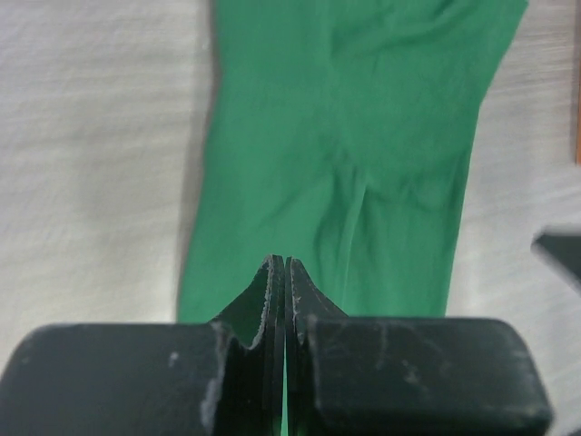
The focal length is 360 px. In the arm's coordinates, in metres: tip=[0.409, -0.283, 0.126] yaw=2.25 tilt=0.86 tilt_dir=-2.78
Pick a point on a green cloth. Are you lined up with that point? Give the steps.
Green cloth: pixel (349, 99)
Where the gripper would land if lowered vertically: (235, 236)
Offset right in the picture ≈ 0.085 m
Offset up in the picture ≈ 0.097 m
Picture right, in the arm's axes = (cos(yaw), sin(yaw)) = (cos(2.25), sin(2.25)) = (-0.628, 0.778)
Picture up, in the arm's axes = (-sin(yaw), cos(yaw)) = (-0.778, -0.628)
Move = offset right * picture right + offset up * picture up = 0.085 * (-0.628, 0.778) + 0.097 * (-0.778, -0.628) = (-0.129, 0.005) m
New position = tip + move = (0.409, -0.283) + (-0.129, 0.005) = (0.280, -0.278) m
Length of the move = sqrt((-0.129)^2 + 0.005^2) = 0.129 m
Lined up (within 0.02 m)? 0.129 >= 0.02, so no
